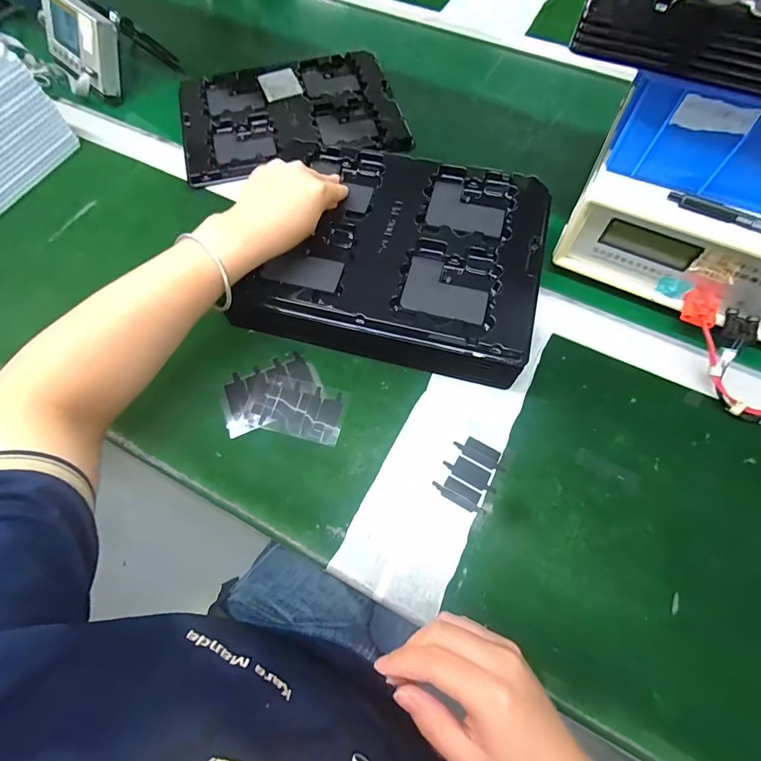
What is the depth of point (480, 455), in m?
0.36
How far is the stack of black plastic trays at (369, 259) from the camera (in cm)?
41.1
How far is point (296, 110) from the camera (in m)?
0.54
